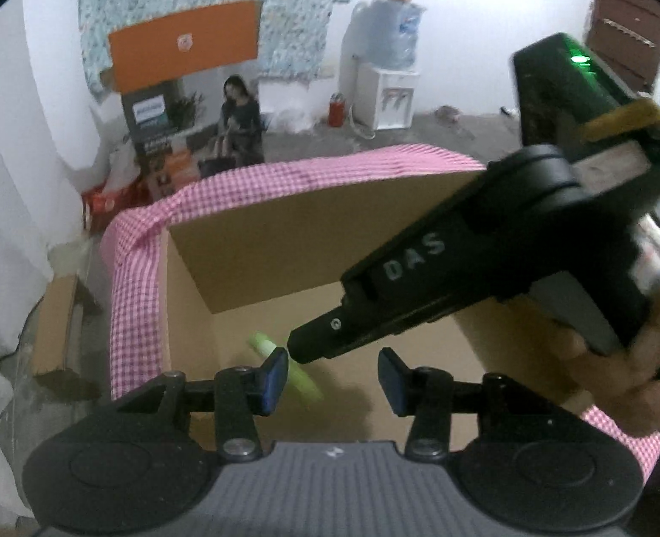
3D distance between the spot at pixel (x=302, y=528) and the spot at pixel (x=109, y=151) (centimeters): 178.6
3D distance between the spot at pixel (x=395, y=61) and the spot at pixel (x=123, y=168) (centimeters): 137.6
3D distance between the spot at pixel (x=199, y=243) and the spot at pixel (x=376, y=142) (centimeters): 147.5
